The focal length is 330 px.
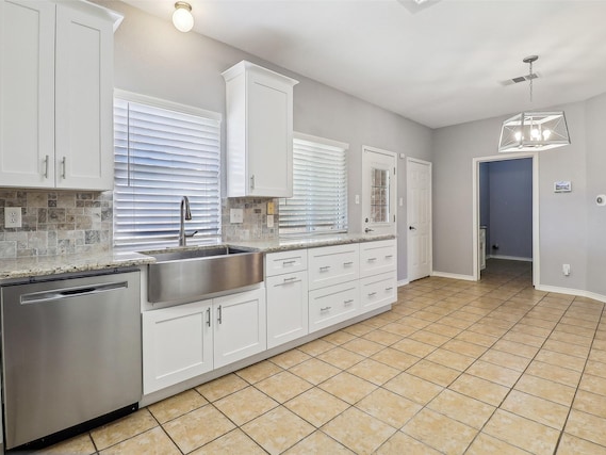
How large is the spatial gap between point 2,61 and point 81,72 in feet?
1.15

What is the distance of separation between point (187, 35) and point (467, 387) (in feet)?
11.2

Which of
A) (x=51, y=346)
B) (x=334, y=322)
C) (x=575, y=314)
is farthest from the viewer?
(x=575, y=314)

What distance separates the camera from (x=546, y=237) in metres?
4.83

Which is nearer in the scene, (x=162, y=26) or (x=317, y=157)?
(x=162, y=26)

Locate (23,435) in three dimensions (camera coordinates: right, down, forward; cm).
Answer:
(-132, 98, 155)

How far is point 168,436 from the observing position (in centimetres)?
175

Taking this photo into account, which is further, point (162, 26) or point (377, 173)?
point (377, 173)

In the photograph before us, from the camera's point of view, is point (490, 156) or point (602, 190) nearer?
point (602, 190)

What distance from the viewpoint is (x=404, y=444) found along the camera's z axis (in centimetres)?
168

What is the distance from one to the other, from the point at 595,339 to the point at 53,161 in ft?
14.7

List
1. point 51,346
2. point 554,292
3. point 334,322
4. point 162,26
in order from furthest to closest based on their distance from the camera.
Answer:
point 554,292 → point 334,322 → point 162,26 → point 51,346

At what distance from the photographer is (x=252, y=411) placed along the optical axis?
6.42 feet

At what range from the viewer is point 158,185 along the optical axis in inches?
104

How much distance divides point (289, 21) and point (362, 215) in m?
2.50

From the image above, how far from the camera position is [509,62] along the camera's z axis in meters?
3.35

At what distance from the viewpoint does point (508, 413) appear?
6.31 ft

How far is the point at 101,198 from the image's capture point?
2.32 metres

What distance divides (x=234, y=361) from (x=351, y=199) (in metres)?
2.58

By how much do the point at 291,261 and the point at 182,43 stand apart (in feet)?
6.60

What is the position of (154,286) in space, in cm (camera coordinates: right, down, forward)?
(-86, 34, 192)

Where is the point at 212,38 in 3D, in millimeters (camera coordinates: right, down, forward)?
(-799, -1663, 2909)

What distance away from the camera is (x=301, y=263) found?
9.18 ft
